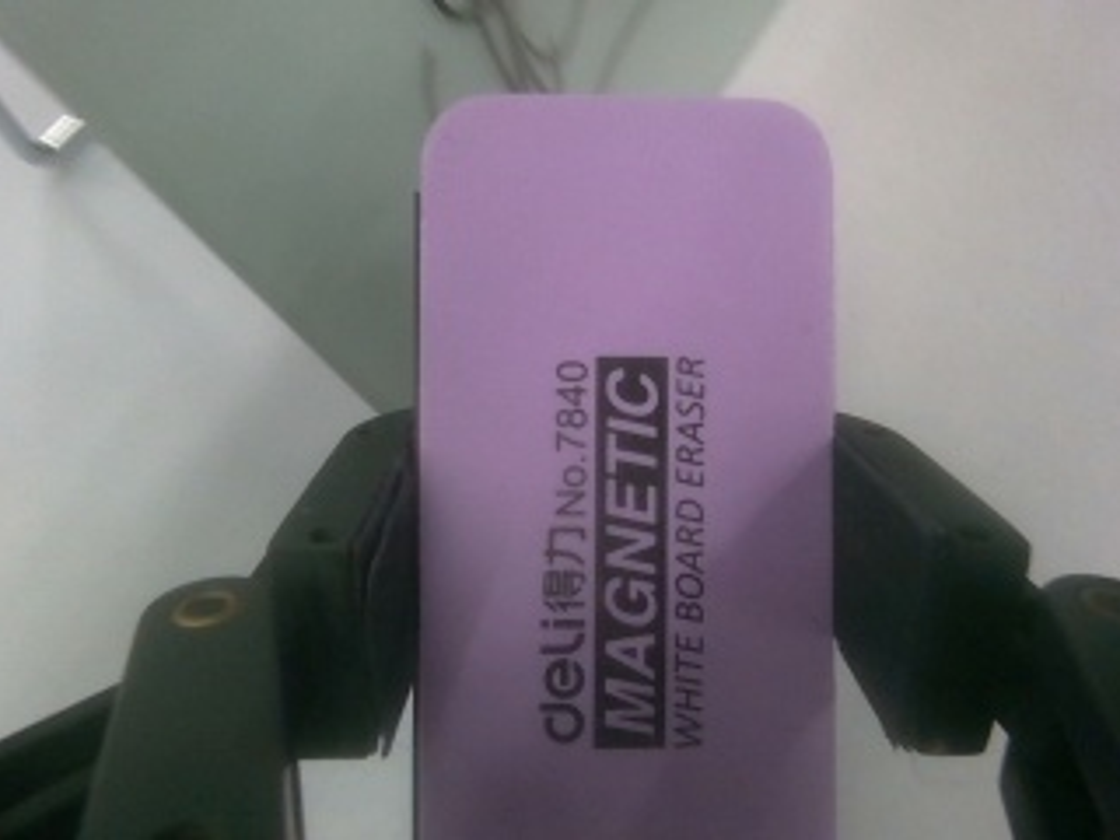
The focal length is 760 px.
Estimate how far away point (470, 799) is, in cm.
7.8
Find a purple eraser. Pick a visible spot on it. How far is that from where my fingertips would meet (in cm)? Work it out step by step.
Where the fingertips would meet: pixel (607, 470), depth: about 11.4 cm
Purple eraser: pixel (628, 691), depth: about 7.9 cm
Forward = object depth - fingertip depth = 7.9 - 11.4 = -3.5 cm
Right of the fingertips: about -0.1 cm
Down from the fingertips: about 2.1 cm
Straight-line distance = sqrt(forward^2 + right^2 + down^2) = sqrt((-3.5)^2 + (-0.1)^2 + 2.1^2) = 4.1 cm
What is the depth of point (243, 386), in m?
0.181
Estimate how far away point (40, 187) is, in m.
0.201
